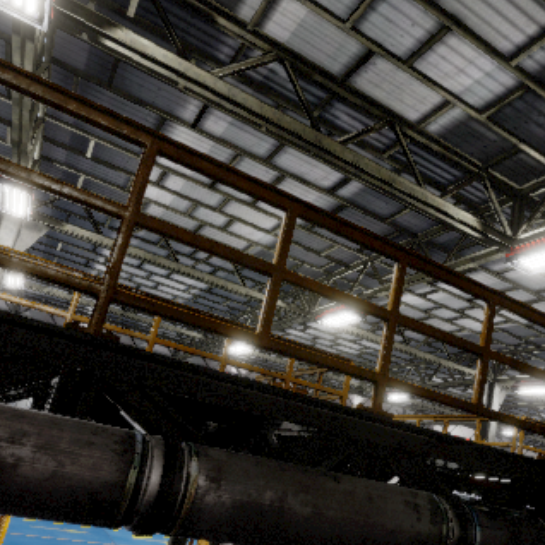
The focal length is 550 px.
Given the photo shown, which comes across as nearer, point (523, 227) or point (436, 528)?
point (436, 528)

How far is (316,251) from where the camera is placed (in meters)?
14.2

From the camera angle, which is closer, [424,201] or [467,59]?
[467,59]

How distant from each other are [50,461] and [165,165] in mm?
10038

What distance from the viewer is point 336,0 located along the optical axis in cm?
705

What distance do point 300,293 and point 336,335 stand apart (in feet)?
20.3

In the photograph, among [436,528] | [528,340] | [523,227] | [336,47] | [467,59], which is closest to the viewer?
[436,528]

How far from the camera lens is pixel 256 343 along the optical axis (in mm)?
3631

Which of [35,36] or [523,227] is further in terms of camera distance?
[523,227]

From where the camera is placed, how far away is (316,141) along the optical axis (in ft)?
25.8

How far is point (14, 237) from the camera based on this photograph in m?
13.2

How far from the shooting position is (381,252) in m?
4.24

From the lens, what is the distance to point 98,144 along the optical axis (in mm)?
11979

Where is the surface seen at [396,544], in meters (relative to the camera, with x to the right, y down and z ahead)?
(0.77, 1.68, 3.12)

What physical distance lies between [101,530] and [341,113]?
19735 millimetres

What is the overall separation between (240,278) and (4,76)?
1196 centimetres

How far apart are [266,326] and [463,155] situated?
661cm

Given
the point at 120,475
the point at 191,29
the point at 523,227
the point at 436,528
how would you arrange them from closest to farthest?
the point at 120,475
the point at 436,528
the point at 191,29
the point at 523,227

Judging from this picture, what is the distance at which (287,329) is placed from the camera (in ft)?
73.9

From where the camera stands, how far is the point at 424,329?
4216 millimetres

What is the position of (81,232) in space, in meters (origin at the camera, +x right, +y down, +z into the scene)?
(-4.39, -0.84, 13.90)

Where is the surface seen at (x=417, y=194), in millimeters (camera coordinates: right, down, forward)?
(2266, -1158, 8409)

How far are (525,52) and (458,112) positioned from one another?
4.81 feet
